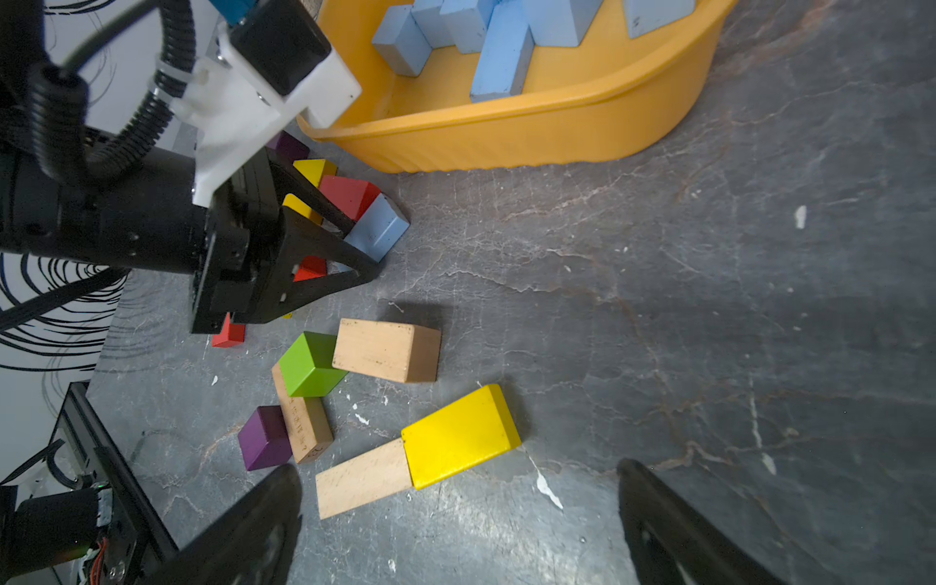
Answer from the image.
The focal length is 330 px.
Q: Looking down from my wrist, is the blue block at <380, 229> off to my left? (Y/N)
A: Y
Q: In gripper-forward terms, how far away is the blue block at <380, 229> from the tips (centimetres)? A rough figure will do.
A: 16 centimetres
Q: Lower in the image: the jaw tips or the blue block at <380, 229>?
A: the jaw tips
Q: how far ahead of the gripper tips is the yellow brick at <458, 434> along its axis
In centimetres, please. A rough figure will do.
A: 6 centimetres
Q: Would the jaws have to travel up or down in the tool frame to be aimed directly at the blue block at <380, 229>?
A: up
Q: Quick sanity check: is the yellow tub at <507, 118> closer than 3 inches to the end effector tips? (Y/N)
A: N
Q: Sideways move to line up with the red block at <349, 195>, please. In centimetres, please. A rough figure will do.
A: left by 9 centimetres
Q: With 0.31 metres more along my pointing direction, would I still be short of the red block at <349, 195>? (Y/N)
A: N
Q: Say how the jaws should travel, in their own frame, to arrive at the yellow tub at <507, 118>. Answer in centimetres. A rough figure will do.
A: right by 2 centimetres / up by 9 centimetres / forward by 9 centimetres
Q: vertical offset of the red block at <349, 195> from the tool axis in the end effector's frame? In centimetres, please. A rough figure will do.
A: up by 4 centimetres
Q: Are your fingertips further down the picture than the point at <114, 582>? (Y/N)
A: N
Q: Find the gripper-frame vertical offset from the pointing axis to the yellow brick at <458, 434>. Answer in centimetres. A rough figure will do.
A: down by 5 centimetres
